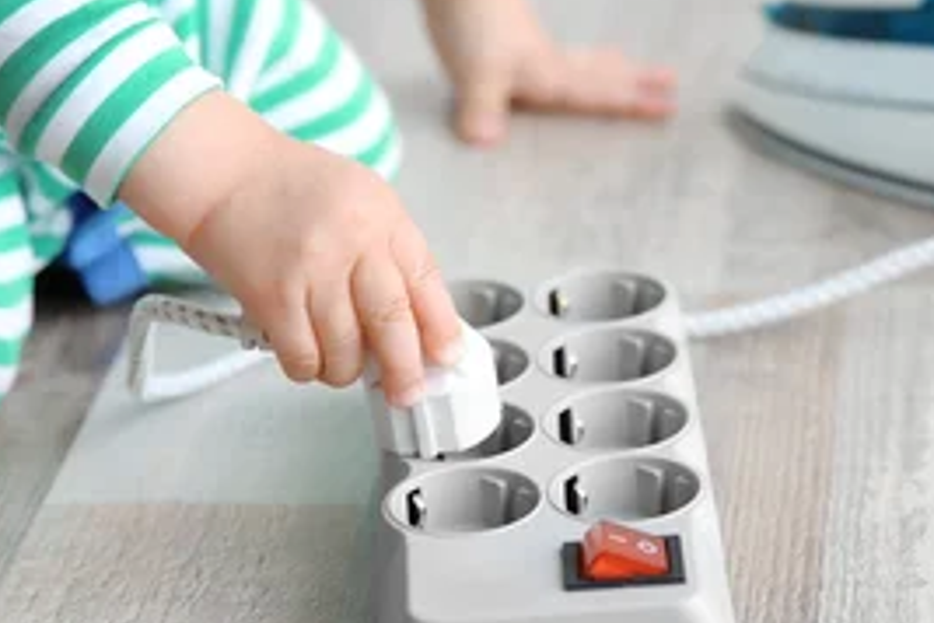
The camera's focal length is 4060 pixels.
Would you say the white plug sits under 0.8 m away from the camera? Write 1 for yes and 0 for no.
0

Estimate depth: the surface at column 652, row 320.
approx. 1.30 m

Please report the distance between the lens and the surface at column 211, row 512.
approx. 1.30 m

